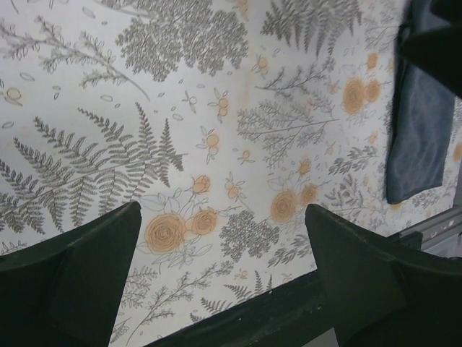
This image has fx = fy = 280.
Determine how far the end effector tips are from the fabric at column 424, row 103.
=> about 44.0 centimetres
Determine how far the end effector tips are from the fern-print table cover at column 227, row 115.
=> about 14.7 centimetres
